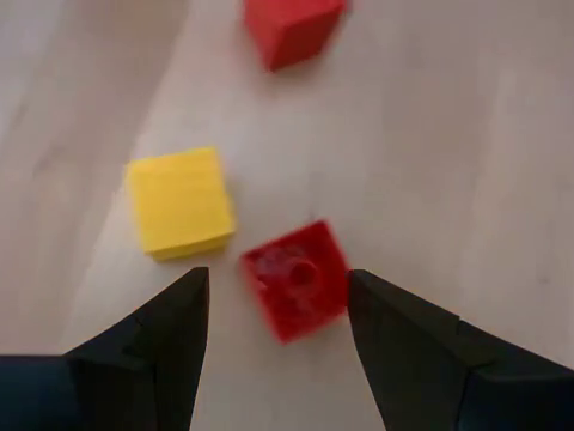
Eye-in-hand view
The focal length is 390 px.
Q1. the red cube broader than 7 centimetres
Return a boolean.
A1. false

